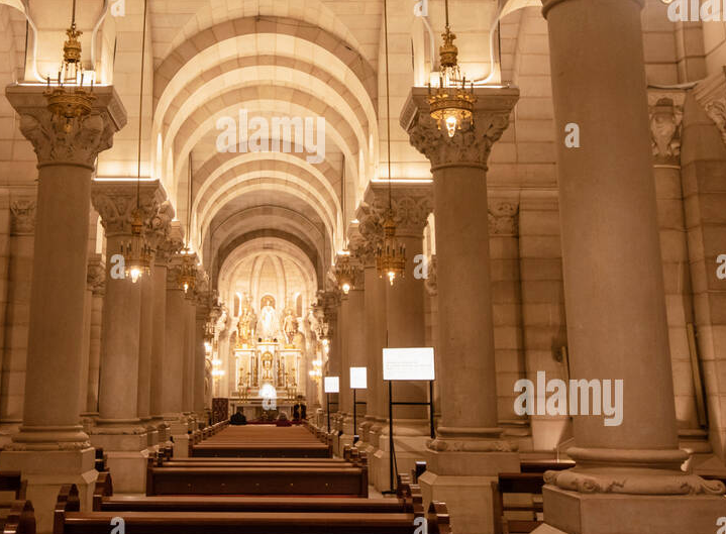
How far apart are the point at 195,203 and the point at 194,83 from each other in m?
9.77

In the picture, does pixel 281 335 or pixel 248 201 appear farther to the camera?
pixel 281 335

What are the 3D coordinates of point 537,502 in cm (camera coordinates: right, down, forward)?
(194, 263, 1136)

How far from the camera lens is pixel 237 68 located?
78.8 feet

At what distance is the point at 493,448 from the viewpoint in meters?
12.7

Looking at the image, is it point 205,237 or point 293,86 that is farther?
point 205,237

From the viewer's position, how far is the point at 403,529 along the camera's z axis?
22.8 feet

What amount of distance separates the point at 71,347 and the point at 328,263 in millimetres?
32880

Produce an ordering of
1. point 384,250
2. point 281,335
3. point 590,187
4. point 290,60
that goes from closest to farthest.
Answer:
point 590,187, point 384,250, point 290,60, point 281,335

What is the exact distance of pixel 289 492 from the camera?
12727 millimetres

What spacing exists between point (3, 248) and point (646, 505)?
14723mm

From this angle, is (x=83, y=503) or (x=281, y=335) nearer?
(x=83, y=503)

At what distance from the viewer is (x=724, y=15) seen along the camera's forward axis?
12.5m

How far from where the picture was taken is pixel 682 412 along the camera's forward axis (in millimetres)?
12987

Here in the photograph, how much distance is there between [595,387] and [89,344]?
66.0 ft

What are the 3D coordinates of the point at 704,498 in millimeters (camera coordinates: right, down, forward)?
(2320, 1568, 7024)

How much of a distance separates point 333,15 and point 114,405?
9.40 metres

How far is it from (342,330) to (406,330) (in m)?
13.5

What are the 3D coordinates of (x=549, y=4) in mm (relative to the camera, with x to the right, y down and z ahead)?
(1526, -2155, 7913)

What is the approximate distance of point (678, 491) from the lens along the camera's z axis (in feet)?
23.0

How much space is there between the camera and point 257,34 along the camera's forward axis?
21888mm

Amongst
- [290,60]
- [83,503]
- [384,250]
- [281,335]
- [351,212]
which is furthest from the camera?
[281,335]

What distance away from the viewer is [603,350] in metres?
7.24
